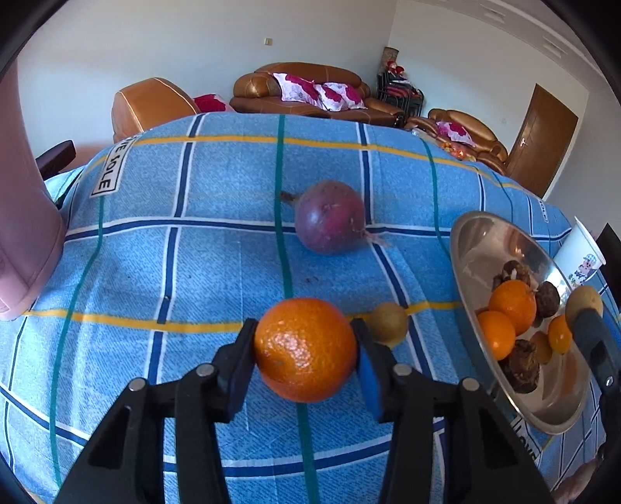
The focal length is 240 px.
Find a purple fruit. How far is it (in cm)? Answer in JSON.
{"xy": [330, 222], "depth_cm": 14.4}
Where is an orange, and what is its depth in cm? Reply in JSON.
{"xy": [306, 349], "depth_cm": 8.7}
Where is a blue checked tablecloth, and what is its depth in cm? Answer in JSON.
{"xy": [217, 248], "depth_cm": 15.2}
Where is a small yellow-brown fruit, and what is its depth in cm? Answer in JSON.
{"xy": [388, 324], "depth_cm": 12.3}
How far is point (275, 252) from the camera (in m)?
0.165
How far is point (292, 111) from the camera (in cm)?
161.4
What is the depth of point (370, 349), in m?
0.089
